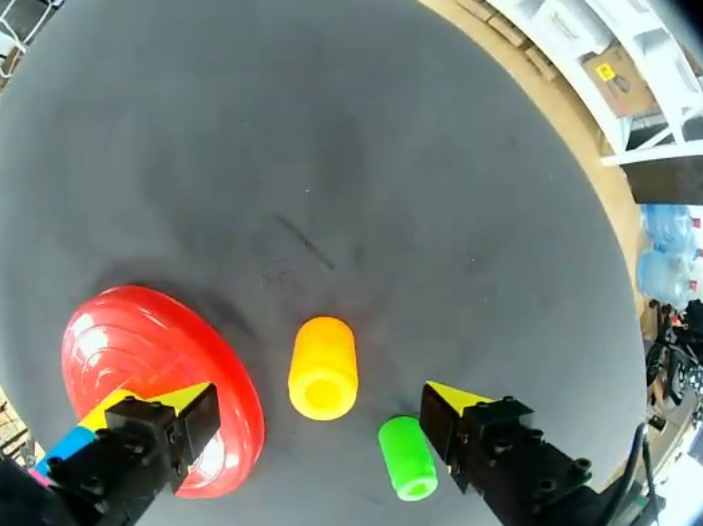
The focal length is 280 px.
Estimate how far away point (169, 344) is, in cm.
13.4
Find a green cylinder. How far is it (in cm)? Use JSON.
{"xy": [406, 451], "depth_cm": 13.4}
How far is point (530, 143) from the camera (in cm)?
12.8
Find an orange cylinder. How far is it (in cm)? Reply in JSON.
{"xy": [323, 371], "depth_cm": 10.3}
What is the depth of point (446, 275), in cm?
14.5
